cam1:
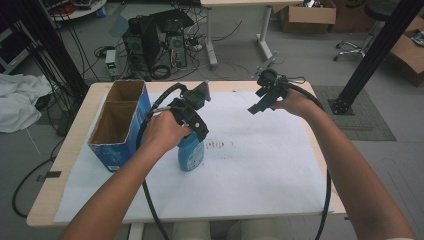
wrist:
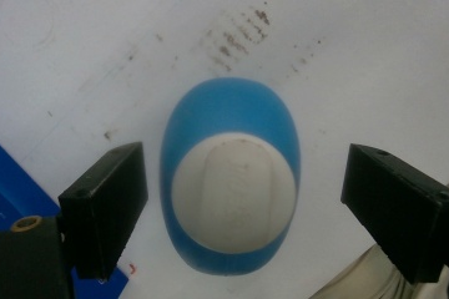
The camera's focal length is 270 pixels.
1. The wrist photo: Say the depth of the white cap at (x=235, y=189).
about 2.4 inches
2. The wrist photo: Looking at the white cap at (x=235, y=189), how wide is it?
about 1.2 inches
